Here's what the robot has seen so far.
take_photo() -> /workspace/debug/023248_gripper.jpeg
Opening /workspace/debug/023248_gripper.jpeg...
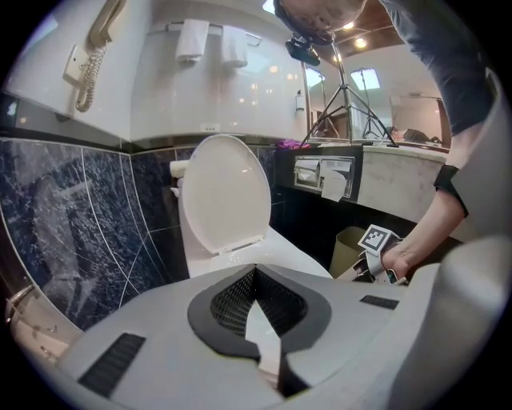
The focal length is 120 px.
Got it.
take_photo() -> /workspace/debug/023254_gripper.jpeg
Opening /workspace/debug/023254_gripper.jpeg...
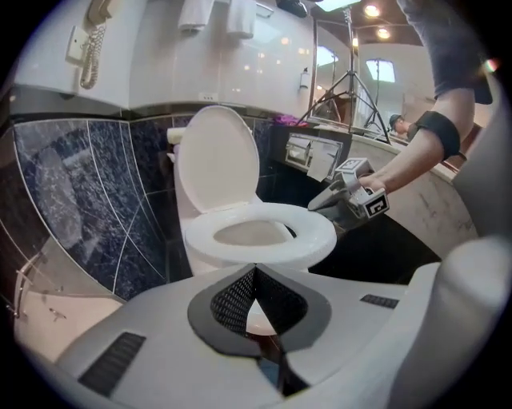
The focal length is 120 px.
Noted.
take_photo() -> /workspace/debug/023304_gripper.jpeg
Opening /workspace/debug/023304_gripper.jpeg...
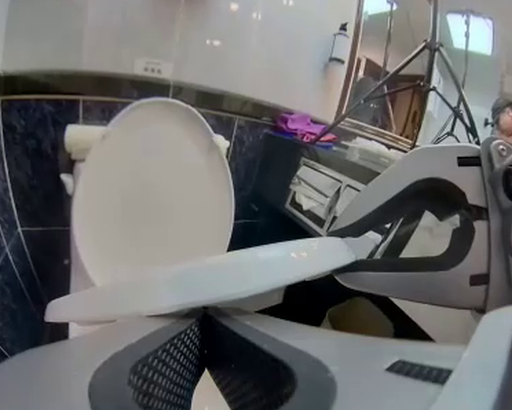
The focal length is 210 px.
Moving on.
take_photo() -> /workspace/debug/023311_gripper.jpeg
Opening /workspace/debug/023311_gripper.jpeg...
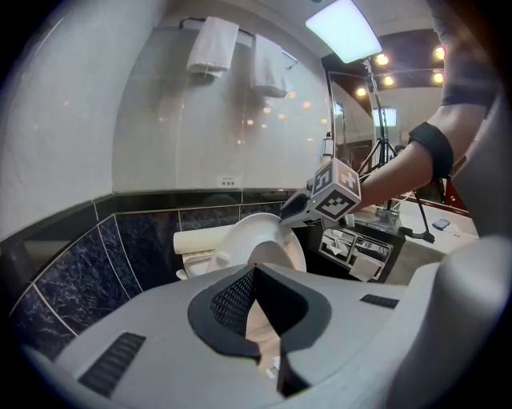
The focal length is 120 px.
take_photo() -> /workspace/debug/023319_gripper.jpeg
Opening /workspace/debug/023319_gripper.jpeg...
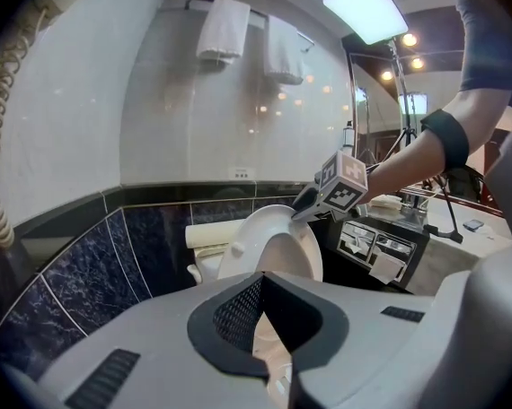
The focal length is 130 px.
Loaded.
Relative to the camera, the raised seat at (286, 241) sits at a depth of 344mm.
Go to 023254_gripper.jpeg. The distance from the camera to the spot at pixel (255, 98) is 591mm.
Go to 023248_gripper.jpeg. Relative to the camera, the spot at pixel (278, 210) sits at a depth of 924mm.
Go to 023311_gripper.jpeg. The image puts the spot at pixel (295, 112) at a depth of 538mm.
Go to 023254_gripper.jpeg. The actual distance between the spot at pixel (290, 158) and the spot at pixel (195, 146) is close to 507mm.
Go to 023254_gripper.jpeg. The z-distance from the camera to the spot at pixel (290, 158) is 661mm.
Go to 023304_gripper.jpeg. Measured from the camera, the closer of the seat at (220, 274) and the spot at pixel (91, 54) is the seat at (220, 274).
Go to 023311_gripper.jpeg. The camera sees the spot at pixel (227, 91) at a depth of 357mm.
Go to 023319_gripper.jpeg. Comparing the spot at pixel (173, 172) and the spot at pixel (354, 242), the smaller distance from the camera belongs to the spot at pixel (173, 172).
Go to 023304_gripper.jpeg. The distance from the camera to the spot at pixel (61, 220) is 463mm.
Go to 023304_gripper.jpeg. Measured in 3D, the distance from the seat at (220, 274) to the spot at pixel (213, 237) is 416mm.
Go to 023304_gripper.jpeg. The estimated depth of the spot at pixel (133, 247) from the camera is 383mm.
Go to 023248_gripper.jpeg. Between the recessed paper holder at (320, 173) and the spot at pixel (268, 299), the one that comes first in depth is the spot at pixel (268, 299).
